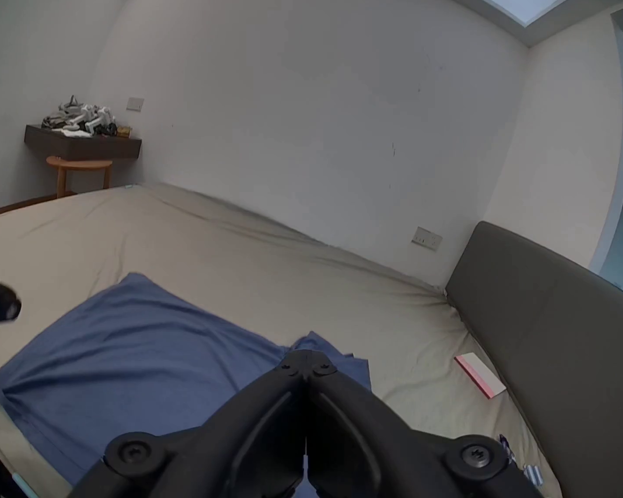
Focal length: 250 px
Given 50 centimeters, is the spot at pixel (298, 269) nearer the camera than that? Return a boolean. False
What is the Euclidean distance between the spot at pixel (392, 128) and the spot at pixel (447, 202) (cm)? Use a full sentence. The Euclidean distance from the spot at pixel (392, 128) to the spot at pixel (447, 202) measures 52 centimeters.
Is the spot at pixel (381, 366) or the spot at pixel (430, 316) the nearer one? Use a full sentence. Measured from the camera, the closer of the spot at pixel (381, 366) and the spot at pixel (430, 316) is the spot at pixel (381, 366).
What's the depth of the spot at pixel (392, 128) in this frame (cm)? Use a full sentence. The distance from the camera to the spot at pixel (392, 128) is 121 centimeters.
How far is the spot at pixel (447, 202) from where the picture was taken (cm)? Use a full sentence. The z-distance from the camera to the spot at pixel (447, 202) is 129 centimeters.
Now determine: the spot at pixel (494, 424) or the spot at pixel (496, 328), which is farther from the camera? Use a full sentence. Comparing how far the spot at pixel (494, 424) and the spot at pixel (496, 328) are from the camera, the farther is the spot at pixel (496, 328).
